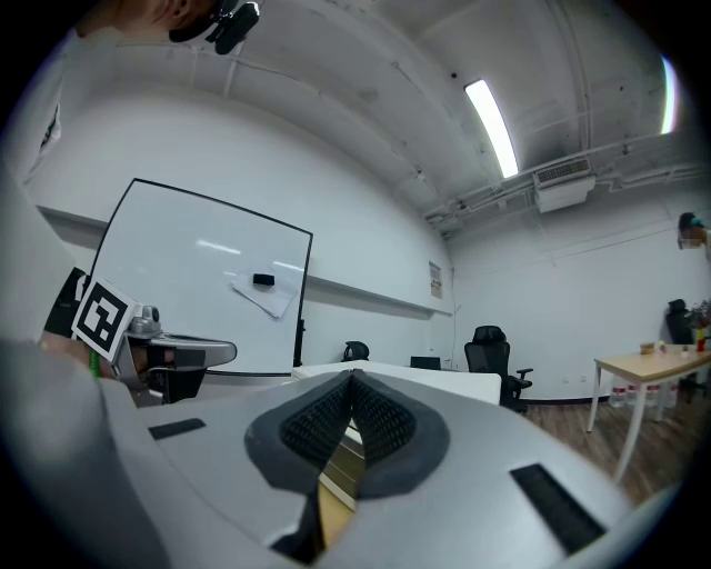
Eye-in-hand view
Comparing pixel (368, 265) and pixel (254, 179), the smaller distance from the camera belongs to pixel (254, 179).
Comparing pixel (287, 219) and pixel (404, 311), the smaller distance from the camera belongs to pixel (287, 219).
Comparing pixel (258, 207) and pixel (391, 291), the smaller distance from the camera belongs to pixel (258, 207).
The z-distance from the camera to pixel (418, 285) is 2.0 m.
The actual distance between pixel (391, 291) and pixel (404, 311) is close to 0.5 m.
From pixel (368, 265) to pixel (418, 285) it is 0.8 m.
